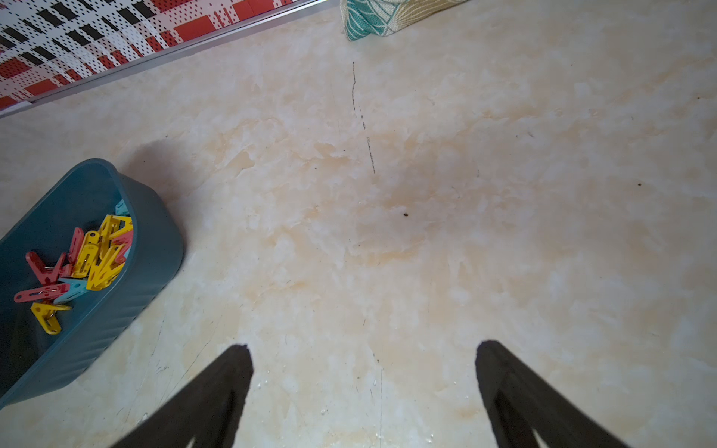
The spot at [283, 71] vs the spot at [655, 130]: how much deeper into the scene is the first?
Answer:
Around 4.8in
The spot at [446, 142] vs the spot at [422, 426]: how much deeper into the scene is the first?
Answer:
Around 2.2in
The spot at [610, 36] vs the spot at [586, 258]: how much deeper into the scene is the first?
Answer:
Around 1.6in
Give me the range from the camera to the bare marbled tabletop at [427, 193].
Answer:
Around 10.0in
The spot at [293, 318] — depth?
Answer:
Around 10.0in
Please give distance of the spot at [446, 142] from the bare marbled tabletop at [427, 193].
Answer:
Around 2.2in
